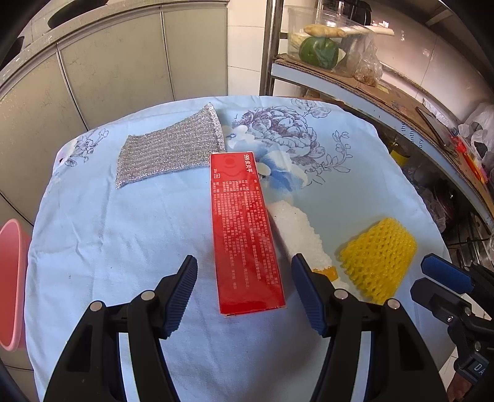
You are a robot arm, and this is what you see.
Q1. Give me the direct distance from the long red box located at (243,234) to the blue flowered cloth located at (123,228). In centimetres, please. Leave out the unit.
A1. 11.5

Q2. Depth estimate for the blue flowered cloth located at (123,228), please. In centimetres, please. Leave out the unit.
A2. 15.1

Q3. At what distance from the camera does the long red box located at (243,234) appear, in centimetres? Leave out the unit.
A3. 12.9

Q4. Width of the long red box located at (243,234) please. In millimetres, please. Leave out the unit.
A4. 40

